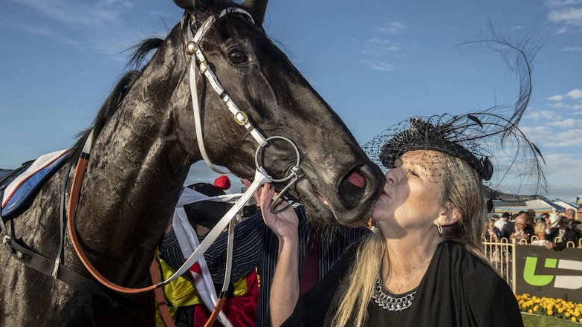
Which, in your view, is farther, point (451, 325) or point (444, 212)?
point (444, 212)

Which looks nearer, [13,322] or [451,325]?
[451,325]

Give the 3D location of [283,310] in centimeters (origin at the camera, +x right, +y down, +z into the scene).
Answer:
(-4, 79, 253)

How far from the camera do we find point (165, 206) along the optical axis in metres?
2.45

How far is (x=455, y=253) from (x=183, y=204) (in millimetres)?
2119

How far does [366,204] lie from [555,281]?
9.43 metres

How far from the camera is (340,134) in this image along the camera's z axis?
6.87ft

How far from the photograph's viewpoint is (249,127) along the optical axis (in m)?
2.20

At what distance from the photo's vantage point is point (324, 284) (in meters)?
2.67

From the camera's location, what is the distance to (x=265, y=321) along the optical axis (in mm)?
2632

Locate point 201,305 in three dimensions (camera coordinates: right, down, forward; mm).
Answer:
(-821, 1292, 4305)

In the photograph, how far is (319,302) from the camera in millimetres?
2592

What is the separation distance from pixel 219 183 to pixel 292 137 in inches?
184

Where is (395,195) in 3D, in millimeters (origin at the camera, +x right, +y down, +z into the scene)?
(516, 160, 2347)

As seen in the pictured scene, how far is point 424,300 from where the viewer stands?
6.96ft

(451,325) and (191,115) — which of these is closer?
(451,325)

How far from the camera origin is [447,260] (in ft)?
7.23

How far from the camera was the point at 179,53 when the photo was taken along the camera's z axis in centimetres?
248

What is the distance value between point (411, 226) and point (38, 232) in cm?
198

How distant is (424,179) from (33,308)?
6.71 ft

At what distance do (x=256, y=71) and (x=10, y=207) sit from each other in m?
1.59
